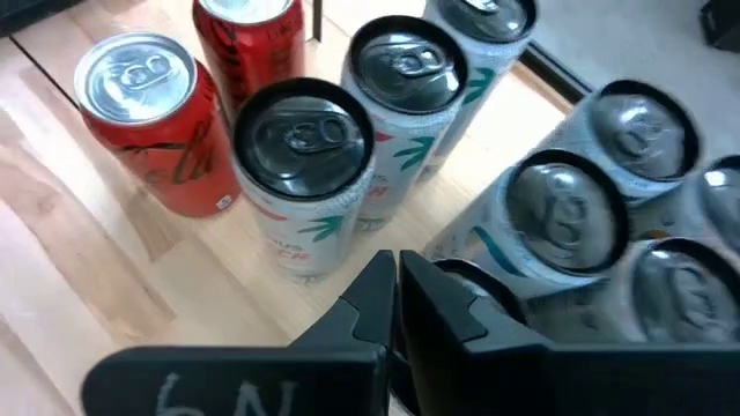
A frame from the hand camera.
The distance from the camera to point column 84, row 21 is 15.2 in.
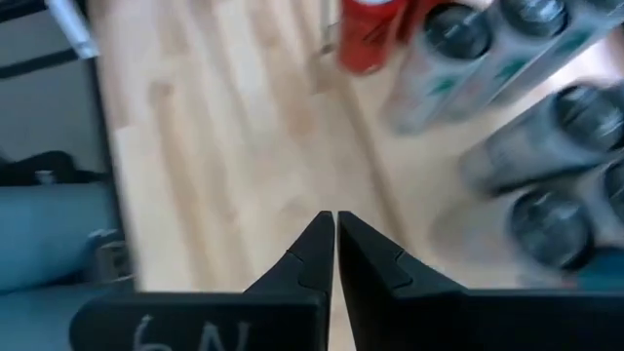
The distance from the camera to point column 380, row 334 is 2.4 in.
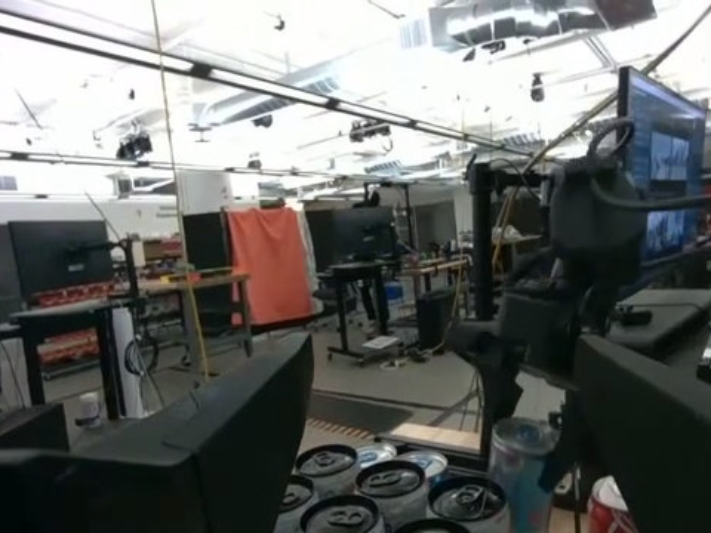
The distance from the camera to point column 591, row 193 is 12.6 in.
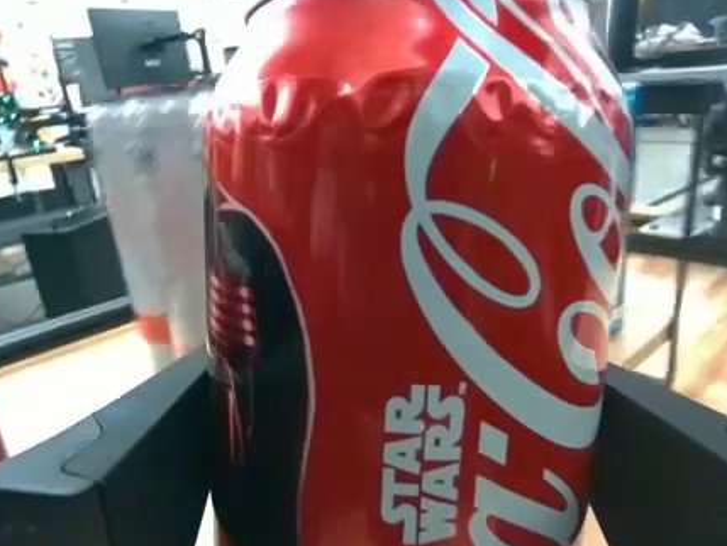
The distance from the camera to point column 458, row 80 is 2.7 in.
